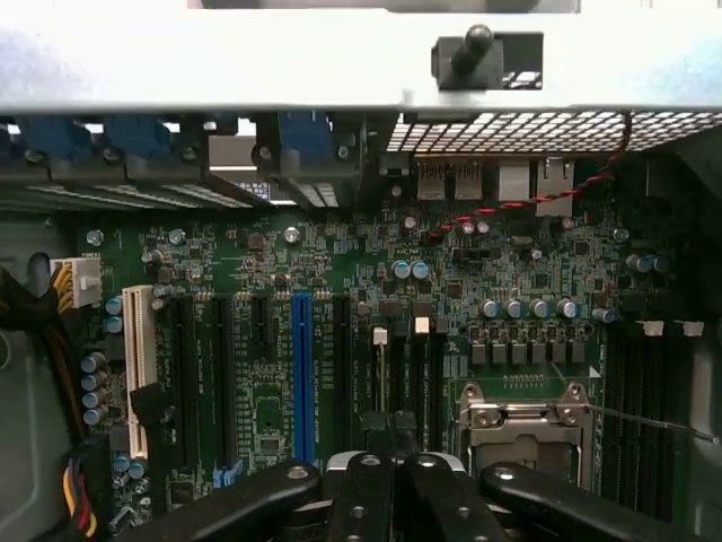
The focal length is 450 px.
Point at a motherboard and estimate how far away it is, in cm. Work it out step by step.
Pixel: (282, 324)
Edges: (83, 370), (607, 327)
Span in pixels = √((607 − 83)² + (370 − 327)²) = 526 px
Physical span ≈ 27.2 cm
Depth = focal length × physical span / span in pixels = 450 × 27.2 / 526 = 23.3 cm
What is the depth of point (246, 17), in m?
0.075
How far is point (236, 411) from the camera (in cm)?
23.4
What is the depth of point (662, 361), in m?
0.235
